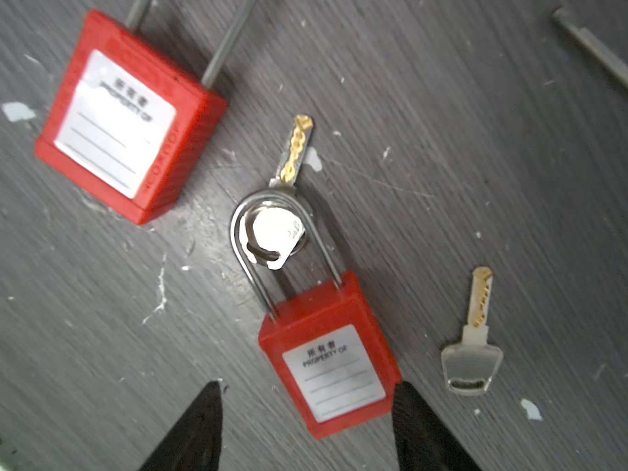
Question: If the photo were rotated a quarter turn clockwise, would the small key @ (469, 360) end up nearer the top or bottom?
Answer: bottom

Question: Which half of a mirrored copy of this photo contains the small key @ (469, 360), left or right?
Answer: left

